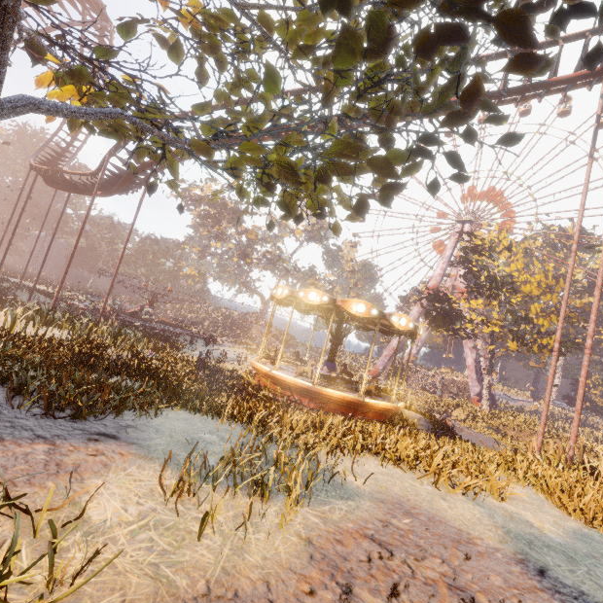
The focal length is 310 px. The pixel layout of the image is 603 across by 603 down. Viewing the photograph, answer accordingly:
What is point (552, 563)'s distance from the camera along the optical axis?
3675 millimetres

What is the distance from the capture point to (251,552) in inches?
99.7

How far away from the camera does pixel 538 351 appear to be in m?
27.0

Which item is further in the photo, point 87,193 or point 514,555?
point 87,193

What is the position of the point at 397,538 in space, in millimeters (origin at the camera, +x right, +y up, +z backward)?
(1029, -2534, -3315)

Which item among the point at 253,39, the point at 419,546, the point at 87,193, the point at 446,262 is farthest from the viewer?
the point at 446,262

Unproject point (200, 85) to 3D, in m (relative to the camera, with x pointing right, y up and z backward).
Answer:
(-1.15, 2.48, -3.58)

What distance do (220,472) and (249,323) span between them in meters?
58.6

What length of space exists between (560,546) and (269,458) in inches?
163

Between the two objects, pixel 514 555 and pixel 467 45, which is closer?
pixel 467 45

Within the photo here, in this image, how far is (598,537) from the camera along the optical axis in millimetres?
4886

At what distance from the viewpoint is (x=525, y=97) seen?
1383 cm

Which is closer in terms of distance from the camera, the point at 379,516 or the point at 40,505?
the point at 40,505

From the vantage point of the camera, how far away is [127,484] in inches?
117

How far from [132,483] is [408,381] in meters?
49.5

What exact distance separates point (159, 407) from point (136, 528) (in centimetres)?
309

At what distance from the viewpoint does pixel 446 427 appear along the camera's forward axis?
14912 millimetres

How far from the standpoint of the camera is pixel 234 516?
294cm

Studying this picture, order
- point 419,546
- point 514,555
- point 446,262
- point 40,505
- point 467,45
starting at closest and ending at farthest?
1. point 40,505
2. point 467,45
3. point 419,546
4. point 514,555
5. point 446,262

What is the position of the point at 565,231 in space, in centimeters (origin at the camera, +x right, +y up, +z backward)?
(5333, 1406, -6227)

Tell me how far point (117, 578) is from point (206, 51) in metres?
4.41

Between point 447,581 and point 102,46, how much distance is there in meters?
5.79

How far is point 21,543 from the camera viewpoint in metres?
2.05
